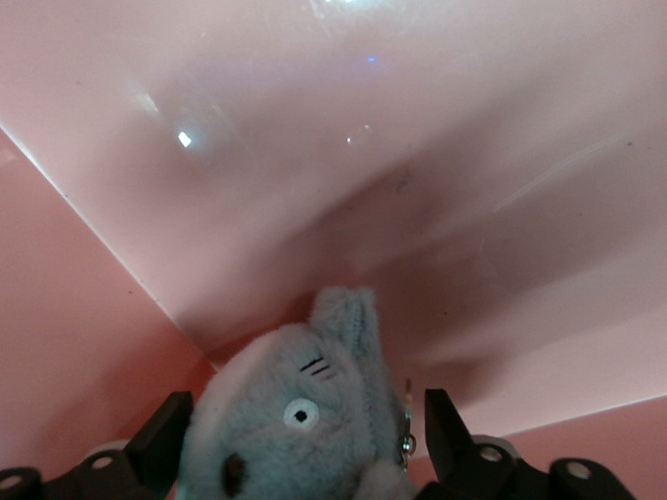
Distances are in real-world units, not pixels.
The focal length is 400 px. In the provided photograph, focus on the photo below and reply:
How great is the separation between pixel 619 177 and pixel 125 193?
168 millimetres

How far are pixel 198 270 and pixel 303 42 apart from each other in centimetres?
9.3

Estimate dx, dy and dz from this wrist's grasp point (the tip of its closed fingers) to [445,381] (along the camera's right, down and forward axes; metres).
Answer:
(0.058, -0.003, 0.011)

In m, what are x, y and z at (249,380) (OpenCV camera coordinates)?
(-0.028, 0.041, 0.129)

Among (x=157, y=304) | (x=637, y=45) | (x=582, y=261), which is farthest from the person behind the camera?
(x=157, y=304)

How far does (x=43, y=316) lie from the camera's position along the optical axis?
0.134 metres

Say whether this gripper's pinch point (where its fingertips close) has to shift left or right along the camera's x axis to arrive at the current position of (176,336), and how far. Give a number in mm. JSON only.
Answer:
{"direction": "left", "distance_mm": 58}

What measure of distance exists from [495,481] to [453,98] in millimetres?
103

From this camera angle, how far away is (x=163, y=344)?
0.551 feet

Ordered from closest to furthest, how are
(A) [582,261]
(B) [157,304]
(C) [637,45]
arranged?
(C) [637,45] → (A) [582,261] → (B) [157,304]

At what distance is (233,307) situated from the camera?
168 mm

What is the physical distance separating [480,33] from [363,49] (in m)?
0.033

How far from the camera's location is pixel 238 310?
0.169 meters

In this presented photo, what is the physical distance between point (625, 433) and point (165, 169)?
0.682 ft

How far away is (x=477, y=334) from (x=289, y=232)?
8.5cm

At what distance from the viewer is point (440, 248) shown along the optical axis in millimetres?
144

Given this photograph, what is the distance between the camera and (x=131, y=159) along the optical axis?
14.1 cm

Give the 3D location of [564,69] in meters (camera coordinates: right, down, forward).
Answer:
(0.064, -0.051, 0.113)

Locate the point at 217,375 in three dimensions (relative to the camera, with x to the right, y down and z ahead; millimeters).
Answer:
(-41, 43, 138)

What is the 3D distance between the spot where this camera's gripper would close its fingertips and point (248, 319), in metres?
0.041

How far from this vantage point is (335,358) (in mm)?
135

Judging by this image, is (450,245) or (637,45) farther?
(450,245)

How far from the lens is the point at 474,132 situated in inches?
4.87

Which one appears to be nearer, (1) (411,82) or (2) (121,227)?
(1) (411,82)

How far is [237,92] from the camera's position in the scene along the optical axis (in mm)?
126

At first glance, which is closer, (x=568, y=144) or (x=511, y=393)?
(x=568, y=144)
